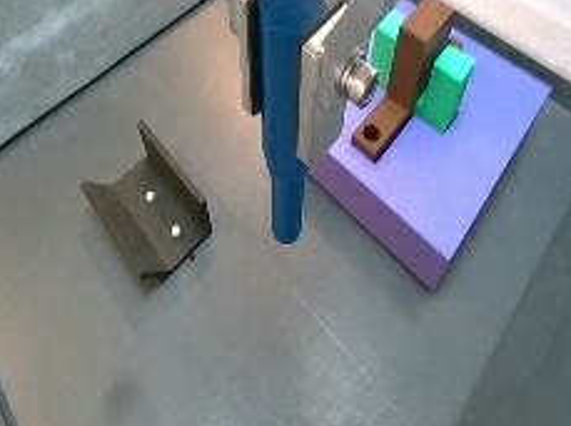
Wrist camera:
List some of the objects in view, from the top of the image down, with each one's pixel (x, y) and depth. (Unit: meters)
green block: [385, 36]; 0.415 m
green block: [440, 103]; 0.404 m
purple block: [430, 188]; 0.388 m
black angled bracket: [155, 213]; 0.445 m

